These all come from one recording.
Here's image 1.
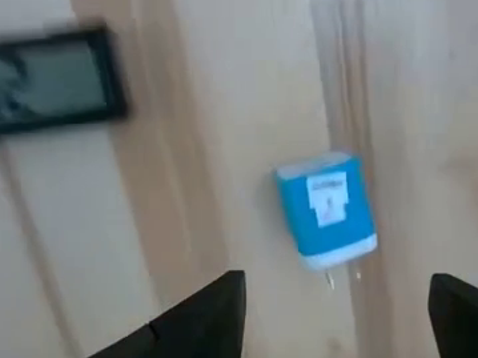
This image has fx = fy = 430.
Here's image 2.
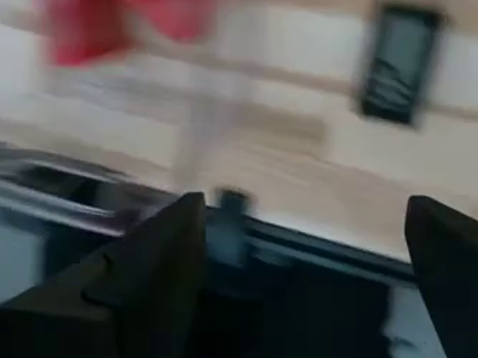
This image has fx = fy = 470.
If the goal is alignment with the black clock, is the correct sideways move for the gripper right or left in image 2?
Right.

